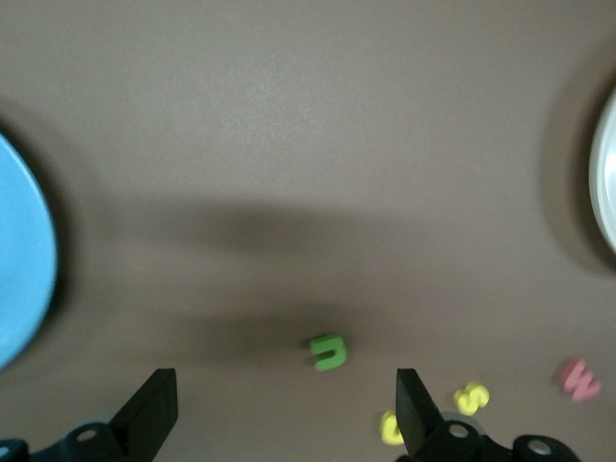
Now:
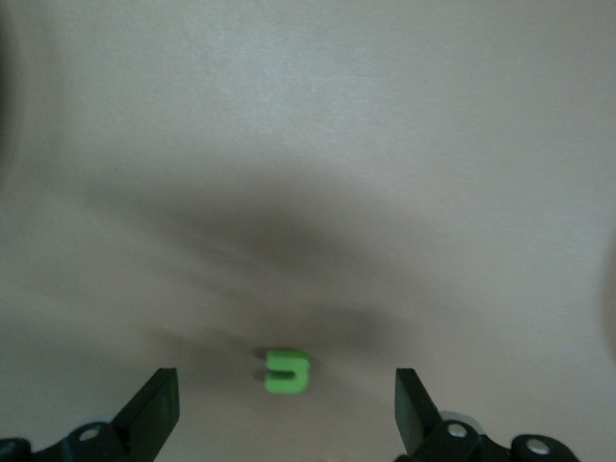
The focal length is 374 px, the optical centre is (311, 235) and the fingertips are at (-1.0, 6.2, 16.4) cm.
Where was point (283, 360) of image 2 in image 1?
[323, 343]
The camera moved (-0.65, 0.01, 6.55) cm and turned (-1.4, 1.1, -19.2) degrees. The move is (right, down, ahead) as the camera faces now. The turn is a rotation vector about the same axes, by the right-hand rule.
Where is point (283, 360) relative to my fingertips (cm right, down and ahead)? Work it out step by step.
Same point in image 1: (323, 343)
Lens distortion: small
With the camera's turn undone = (323, 343) rotated by (1.4, -1.1, 19.2) degrees = (281, 330)
Disparity in y = 330 - 360 = -30 px
Pixels from centre = 330 - 235 = 95 px
Depth = (focal length * move down - pixels from centre * move ahead) / disparity = (374 * 0.01 - 95 * 6.55) / (-30) = (3.74 - 622.25) / (-30) = -618.51 / (-30) = 20.6 cm
Right of the camera = (x - centre x) * depth / focal length = (283 - 311) * 20.6 / 374 = -1.5 cm
Down from the camera = (y - centre y) * depth / focal length = (360 - 235) * 20.6 / 374 = 6.9 cm
From the fingertips = (right, down, depth) - fingertips = (-1.5, 6.9, 20.6) - (-1.0, 6.2, 16.4) = (-0.5, 0.7, 4.2) cm
If I closed now, would that point be between the fingertips? no
